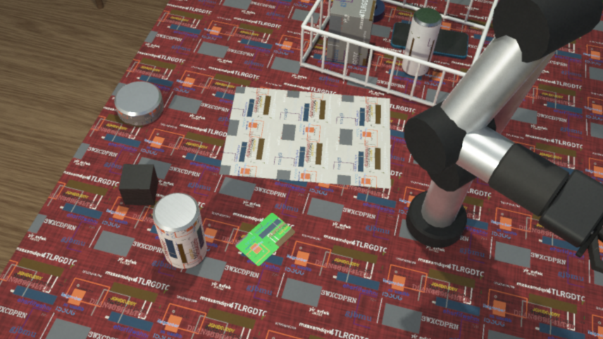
The distance from the camera to the cube seen at 139,184 is 97 centimeters.
The distance from the camera to the can seen at 139,103 is 109 centimeters.
The distance from the camera to the spot at pixel 187,91 is 116 centimeters.
The distance from the camera to the spot at pixel 151,193 is 98 centimeters.
